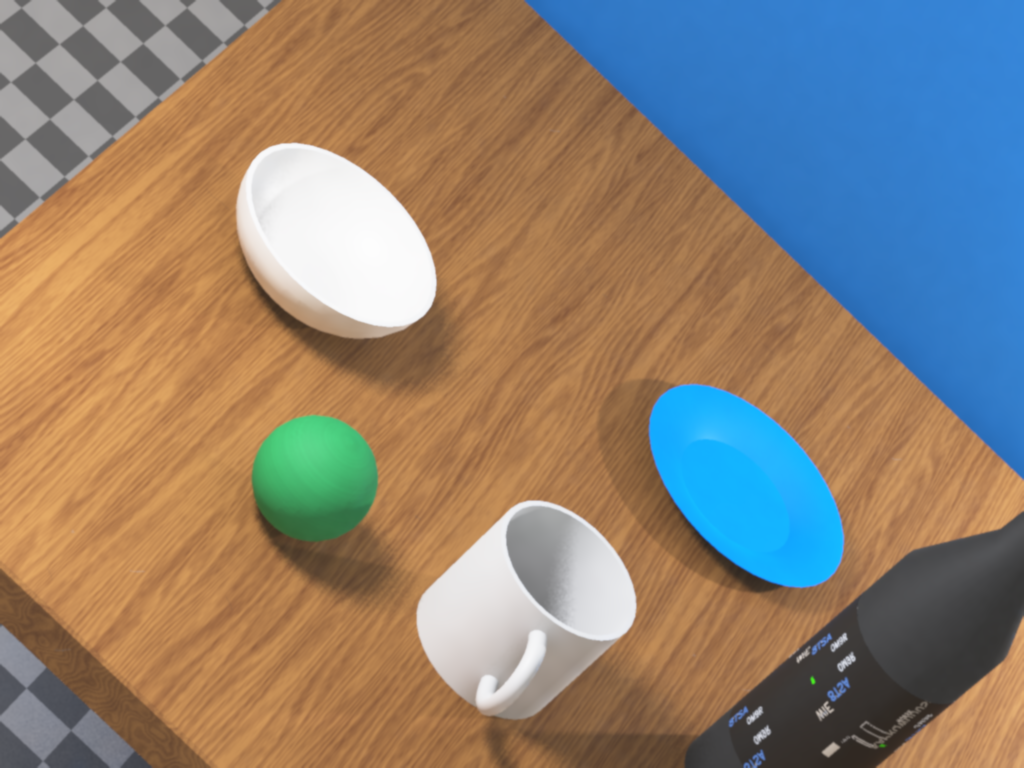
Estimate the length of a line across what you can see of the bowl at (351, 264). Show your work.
True span: about 12.7 cm
Opposite edges: (247, 170), (414, 321)
Apparent span = sqrt((414 - 247)^2 + (321 - 170)^2) = 225 px
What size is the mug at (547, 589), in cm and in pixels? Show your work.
True span: about 11.8 cm
Opposite edges: (449, 685), (602, 537)
Apparent span = sqrt((602 - 449)^2 + (685 - 537)^2) = 213 px
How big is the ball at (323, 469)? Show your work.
True span: about 6.5 cm
Opposite edges: (270, 522), (359, 434)
Apparent span = sqrt((359 - 270)^2 + (522 - 434)^2) = 125 px
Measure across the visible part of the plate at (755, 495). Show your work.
True span: about 14.7 cm
Opposite edges: (663, 394), (828, 576)
Apparent span = sqrt((828 - 663)^2 + (576 - 394)^2) = 246 px
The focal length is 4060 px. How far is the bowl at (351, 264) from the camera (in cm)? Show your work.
Distance from the camera = focal length * true span / apparent span = 4060 * 12.7 / 225 = 229.2 cm
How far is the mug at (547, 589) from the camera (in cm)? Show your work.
Distance from the camera = focal length * true span / apparent span = 4060 * 11.8 / 213 = 224.9 cm
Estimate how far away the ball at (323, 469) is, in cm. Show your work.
Distance from the camera = focal length * true span / apparent span = 4060 * 6.5 / 125 = 211.1 cm
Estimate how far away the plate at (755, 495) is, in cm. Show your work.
Distance from the camera = focal length * true span / apparent span = 4060 * 14.7 / 246 = 242.6 cm
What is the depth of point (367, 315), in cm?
230.4
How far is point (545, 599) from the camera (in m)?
2.221
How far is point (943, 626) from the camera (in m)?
2.124
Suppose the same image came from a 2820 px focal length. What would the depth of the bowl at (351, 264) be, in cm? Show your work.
Distance from the camera = focal length * true span / apparent span = 2820 * 12.7 / 225 = 159.2 cm
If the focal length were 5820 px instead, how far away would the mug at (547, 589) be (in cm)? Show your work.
Distance from the camera = focal length * true span / apparent span = 5820 * 11.8 / 213 = 322.4 cm
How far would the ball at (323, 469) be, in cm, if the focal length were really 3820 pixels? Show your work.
Distance from the camera = focal length * true span / apparent span = 3820 * 6.5 / 125 = 198.6 cm
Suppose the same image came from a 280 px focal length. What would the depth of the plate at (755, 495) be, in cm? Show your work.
Distance from the camera = focal length * true span / apparent span = 280 * 14.7 / 246 = 16.7 cm
